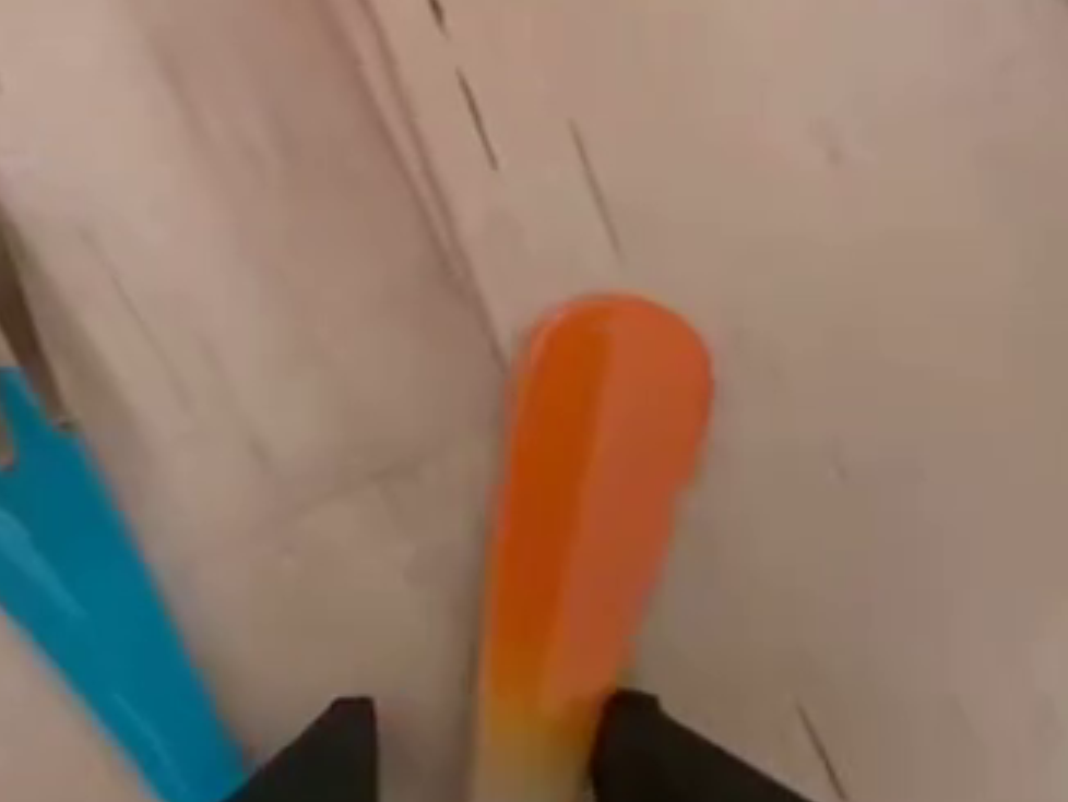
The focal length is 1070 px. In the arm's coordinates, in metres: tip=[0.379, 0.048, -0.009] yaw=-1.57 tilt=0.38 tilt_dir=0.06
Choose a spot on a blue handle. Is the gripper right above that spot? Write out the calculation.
Blue handle: pixel (67, 584)
Where the gripper would land: (503, 736)
Gap right in the picture ≈ -0.044 m
Gap up in the picture ≈ 0.016 m
Picture right, in the arm's axes = (cos(yaw), sin(yaw)) = (cos(-1.57), sin(-1.57)) = (0.001, -1.000)
Picture up, in the arm's axes = (-sin(yaw), cos(yaw)) = (1.000, 0.001)
Move = gap right × picture right + gap up × picture up = -0.044 × (0.001, -1.000) + 0.016 × (1.000, 0.001) = (0.016, 0.044) m
New position = tip + move = (0.379, 0.048) + (0.016, 0.044) = (0.395, 0.092) m
Length of the move = √(0.016² + 0.044²) = 0.047 m
Lined up (within 0.02 m)? 0.047 ≥ 0.02, so no
